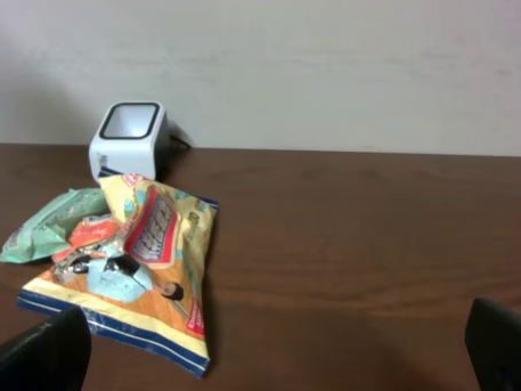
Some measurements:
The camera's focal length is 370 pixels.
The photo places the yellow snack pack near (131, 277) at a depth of 253 mm.
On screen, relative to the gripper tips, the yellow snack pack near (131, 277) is higher.
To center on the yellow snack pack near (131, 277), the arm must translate left.
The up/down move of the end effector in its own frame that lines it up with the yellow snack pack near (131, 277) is 80 mm down.
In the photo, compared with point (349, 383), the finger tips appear higher.
